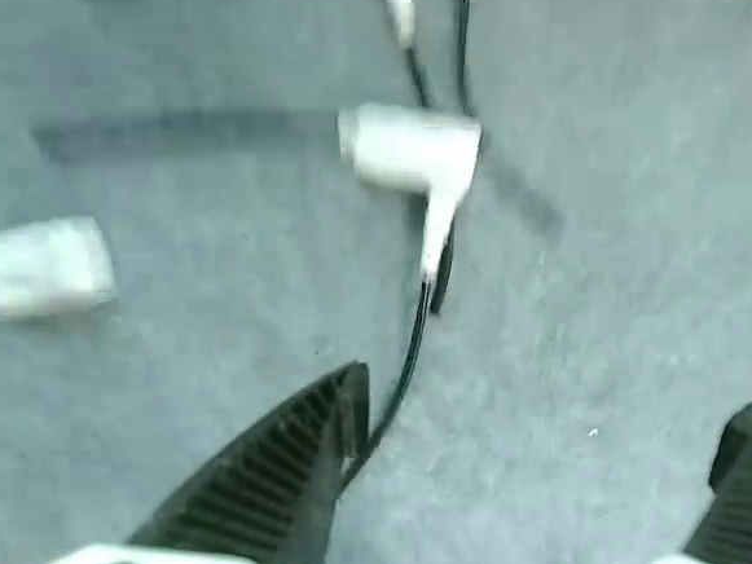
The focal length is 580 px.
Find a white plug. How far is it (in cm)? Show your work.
Position in the image: (48, 268)
Edge pixels: (37, 223), (53, 313)
Size in the image = √((53 − 37)² + (313 − 223)²) = 91 px
Physical size ≈ 4.0 cm
Distance = focal length × physical size ÷ size in the image = 580 × 4.0 ÷ 91 = 25.5 cm
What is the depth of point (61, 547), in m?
0.26
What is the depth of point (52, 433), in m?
0.26
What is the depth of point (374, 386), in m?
0.26
